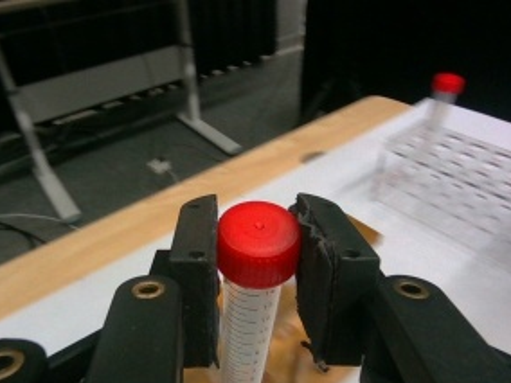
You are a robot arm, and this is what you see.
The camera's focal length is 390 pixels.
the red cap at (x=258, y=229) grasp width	1.7 centimetres
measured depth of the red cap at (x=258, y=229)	8.4 centimetres
